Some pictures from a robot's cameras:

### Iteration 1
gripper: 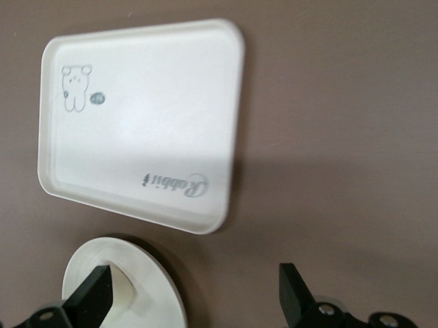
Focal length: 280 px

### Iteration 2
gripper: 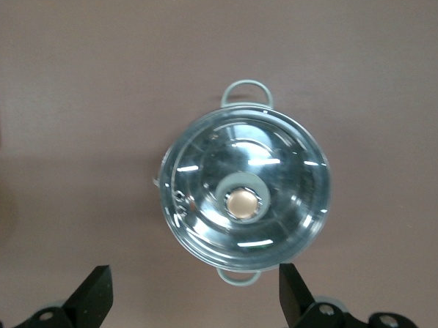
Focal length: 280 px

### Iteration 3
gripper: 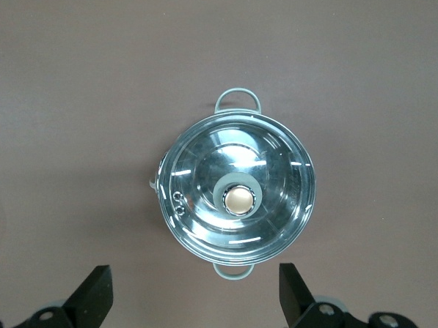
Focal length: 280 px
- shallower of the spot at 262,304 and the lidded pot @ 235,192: lidded pot @ 235,192
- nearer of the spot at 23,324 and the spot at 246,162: spot at 23,324
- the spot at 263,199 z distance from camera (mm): 527
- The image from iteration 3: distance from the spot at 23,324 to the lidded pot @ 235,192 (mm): 300
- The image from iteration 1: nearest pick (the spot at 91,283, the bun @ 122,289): spot at 91,283
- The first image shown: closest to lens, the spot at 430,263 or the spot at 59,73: spot at 430,263
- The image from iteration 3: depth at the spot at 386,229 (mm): 585
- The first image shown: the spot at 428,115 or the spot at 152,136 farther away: spot at 152,136
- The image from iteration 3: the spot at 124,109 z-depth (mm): 547
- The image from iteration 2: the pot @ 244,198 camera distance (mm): 353
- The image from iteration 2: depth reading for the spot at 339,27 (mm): 481
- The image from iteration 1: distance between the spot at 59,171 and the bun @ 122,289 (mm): 186
